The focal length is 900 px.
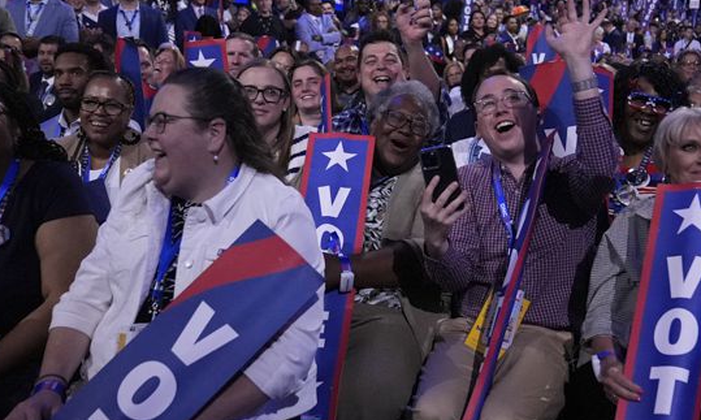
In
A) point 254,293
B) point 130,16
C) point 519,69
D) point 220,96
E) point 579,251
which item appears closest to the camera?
point 254,293

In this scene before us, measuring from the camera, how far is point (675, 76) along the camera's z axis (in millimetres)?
4697

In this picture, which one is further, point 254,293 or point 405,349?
point 405,349

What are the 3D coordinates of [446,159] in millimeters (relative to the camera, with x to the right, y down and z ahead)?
(362, -191, 3374)

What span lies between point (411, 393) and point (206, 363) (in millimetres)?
1148

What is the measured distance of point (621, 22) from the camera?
68.4ft

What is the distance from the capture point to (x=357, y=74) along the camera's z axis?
593 cm

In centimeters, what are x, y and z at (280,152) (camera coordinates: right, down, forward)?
(-31, -26, 403)

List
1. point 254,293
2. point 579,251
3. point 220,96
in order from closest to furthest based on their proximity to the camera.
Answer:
point 254,293 < point 220,96 < point 579,251

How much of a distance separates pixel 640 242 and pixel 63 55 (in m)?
3.38

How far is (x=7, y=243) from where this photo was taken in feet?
9.50

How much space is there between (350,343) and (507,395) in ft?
2.19

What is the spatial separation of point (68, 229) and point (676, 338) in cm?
187

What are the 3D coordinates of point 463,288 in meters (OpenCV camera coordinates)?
(0.41, 0.28, 3.28)

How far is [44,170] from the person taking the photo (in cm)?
298

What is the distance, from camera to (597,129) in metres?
3.17

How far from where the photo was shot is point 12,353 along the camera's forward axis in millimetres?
2783

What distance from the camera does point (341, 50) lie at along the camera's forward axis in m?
6.41

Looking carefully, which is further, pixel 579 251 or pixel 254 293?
pixel 579 251

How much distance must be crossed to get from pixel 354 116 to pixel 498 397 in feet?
7.89

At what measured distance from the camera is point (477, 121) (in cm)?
345

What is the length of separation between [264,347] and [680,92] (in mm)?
3327

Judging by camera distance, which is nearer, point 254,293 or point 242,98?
point 254,293
